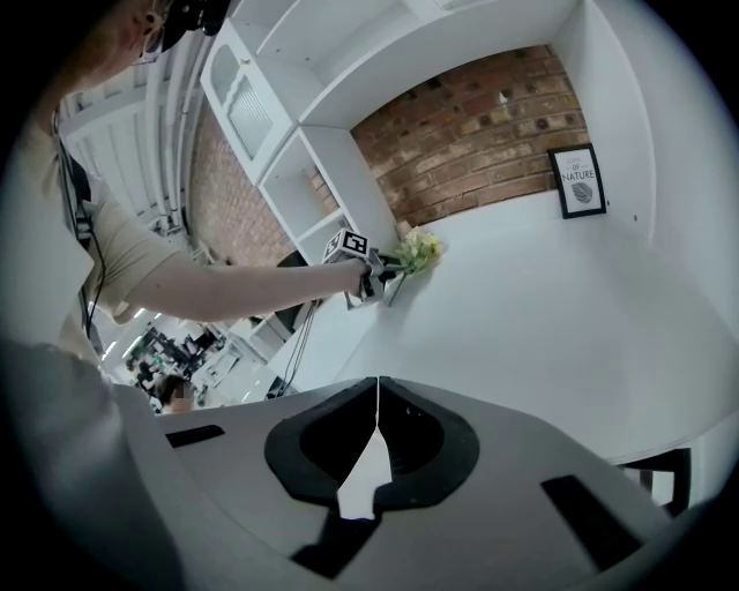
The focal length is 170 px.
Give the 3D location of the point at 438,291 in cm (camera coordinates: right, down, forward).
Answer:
(12.6, -0.6, 36.5)

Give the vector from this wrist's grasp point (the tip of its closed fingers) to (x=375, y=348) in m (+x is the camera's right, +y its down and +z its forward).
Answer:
(0.000, 0.049, 0.216)

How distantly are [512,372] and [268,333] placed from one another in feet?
3.792

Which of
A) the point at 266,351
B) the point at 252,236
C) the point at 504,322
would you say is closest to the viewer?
the point at 504,322

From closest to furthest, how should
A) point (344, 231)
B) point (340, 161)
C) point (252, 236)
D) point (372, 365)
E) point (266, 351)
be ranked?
1. point (372, 365)
2. point (344, 231)
3. point (340, 161)
4. point (266, 351)
5. point (252, 236)

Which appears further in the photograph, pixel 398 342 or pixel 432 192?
pixel 432 192

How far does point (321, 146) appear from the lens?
0.354 m

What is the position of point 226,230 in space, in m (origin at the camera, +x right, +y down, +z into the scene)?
(-1.533, -0.645, 1.360)

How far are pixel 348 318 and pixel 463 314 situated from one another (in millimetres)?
295

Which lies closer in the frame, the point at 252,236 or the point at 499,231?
the point at 499,231

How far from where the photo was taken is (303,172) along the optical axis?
0.571m

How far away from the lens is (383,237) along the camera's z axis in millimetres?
523

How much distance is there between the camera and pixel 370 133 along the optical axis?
48.8 cm

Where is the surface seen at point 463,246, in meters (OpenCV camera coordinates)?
(0.235, -0.135, 0.452)

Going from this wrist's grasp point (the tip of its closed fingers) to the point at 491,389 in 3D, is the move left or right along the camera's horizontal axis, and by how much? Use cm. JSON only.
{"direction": "right", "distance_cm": 13.7}

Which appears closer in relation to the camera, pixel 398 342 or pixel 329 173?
pixel 398 342

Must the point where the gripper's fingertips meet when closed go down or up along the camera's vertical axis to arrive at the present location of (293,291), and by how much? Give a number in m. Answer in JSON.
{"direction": "up", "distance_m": 0.058}

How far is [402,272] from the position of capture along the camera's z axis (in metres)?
0.513

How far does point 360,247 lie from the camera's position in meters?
0.337

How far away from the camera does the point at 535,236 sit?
335 mm

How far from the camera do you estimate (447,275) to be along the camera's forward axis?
0.391 meters

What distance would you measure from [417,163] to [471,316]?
0.540 m

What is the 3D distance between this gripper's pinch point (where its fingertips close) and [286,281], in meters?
0.202

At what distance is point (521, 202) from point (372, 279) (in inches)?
19.31

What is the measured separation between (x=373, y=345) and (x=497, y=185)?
1.976 feet

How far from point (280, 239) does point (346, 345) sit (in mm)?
1073

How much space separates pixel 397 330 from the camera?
333 mm
